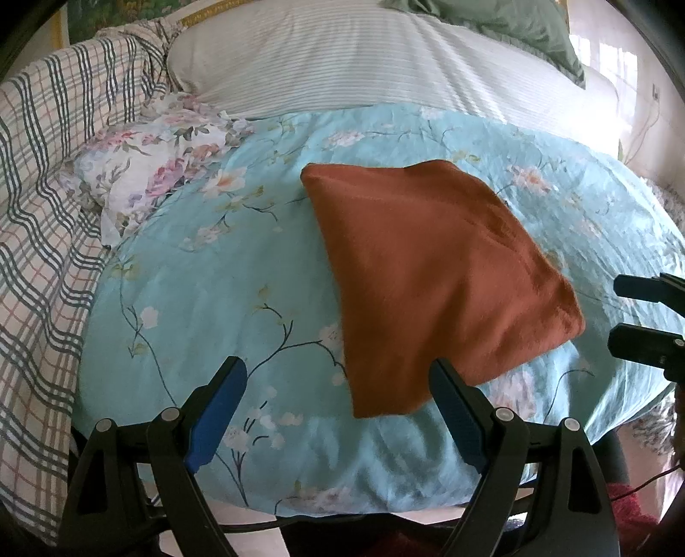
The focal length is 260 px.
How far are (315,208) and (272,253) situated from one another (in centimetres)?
7.0

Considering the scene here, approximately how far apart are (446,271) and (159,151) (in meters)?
0.541

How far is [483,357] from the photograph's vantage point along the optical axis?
0.526ft

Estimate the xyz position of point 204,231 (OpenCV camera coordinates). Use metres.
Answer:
(-0.184, -0.077, 0.331)

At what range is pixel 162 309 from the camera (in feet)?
0.815

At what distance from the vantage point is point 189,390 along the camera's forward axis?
18.6 centimetres

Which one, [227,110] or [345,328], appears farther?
[227,110]

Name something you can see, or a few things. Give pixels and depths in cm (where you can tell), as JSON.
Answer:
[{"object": "rust-orange cloth", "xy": [433, 279], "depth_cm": 19.6}, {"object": "light blue floral bed cover", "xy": [205, 300], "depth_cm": 25.2}, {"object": "green pillow", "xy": [513, 25]}, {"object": "white floral cloth", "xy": [145, 180], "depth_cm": 36.8}, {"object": "plaid blanket", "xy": [46, 214]}, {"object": "striped white pillow", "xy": [342, 59], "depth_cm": 43.7}]

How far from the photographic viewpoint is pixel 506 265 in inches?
8.07

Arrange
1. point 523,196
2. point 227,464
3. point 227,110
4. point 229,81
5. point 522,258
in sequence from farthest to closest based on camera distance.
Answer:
point 227,110, point 229,81, point 523,196, point 522,258, point 227,464

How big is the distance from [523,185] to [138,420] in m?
0.628

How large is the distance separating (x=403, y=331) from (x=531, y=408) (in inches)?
5.21

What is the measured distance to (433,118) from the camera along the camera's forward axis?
489 millimetres

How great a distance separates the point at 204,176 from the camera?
43.8 centimetres

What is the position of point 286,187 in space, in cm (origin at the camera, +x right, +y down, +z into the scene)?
(-7.6, -15.0, 37.7)

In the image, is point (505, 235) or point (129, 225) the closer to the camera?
point (505, 235)

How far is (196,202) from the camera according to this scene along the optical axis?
0.387m

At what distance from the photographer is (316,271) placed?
26.4 cm
